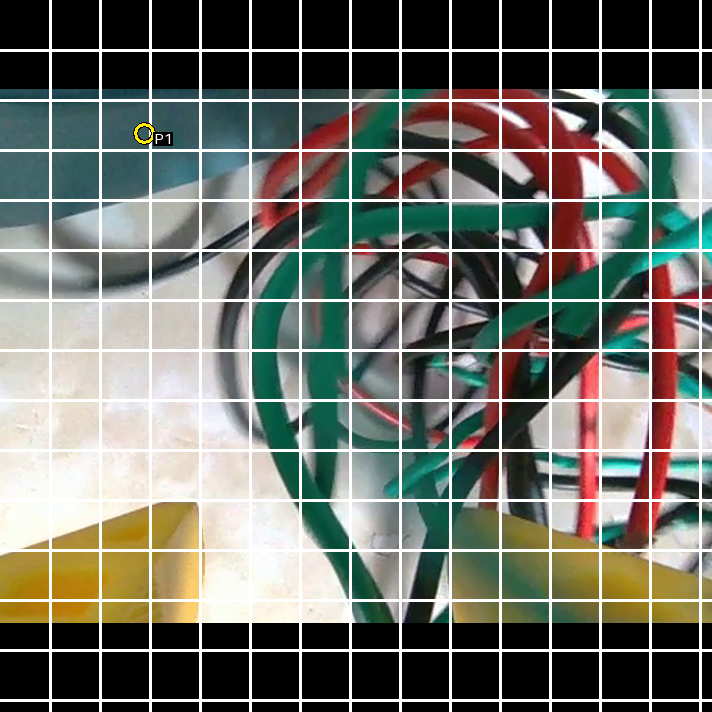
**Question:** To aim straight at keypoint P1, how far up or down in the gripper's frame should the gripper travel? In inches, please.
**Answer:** Up: 2.1 inches

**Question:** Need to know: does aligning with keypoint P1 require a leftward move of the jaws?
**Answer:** Yes

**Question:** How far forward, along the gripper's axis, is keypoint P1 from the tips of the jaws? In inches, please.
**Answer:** Approximately 1.5 inches

